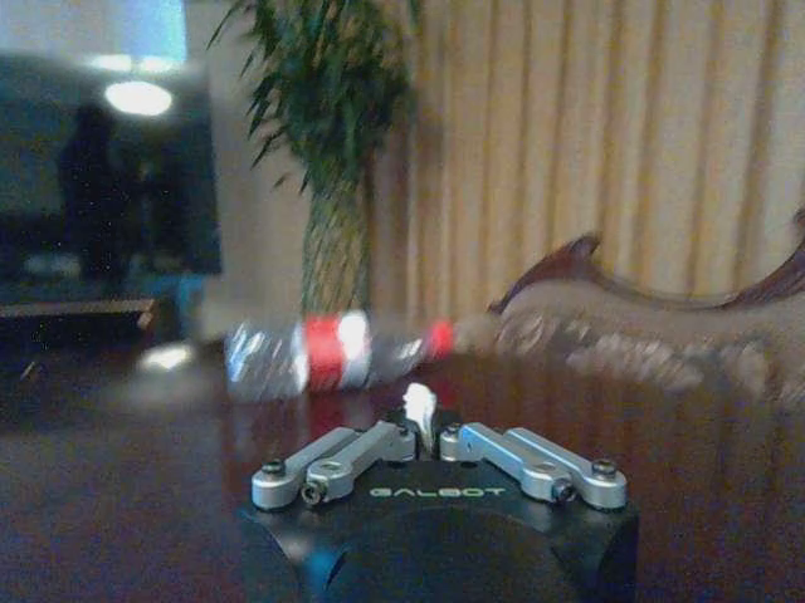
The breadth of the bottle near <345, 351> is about 6 cm.
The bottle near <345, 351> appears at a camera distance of 43 cm.
